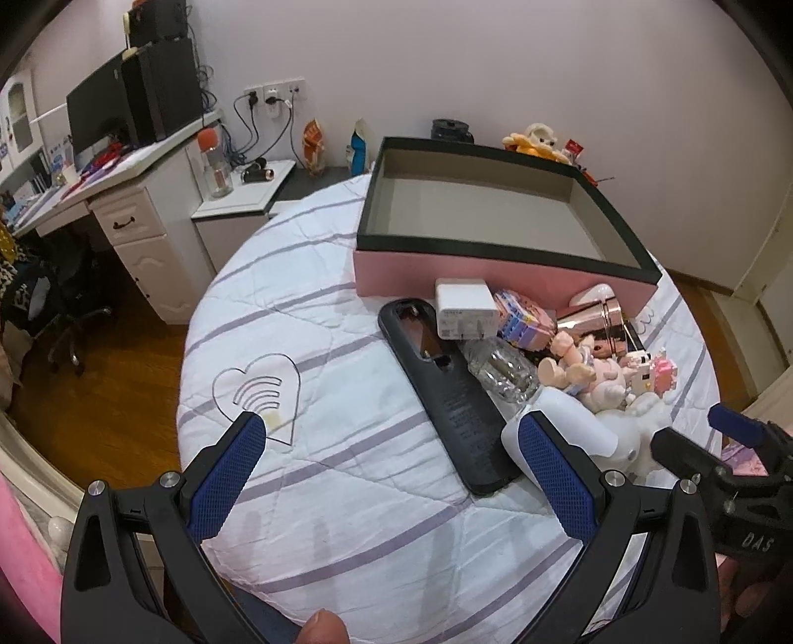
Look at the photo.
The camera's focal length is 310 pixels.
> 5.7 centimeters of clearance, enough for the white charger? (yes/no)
yes
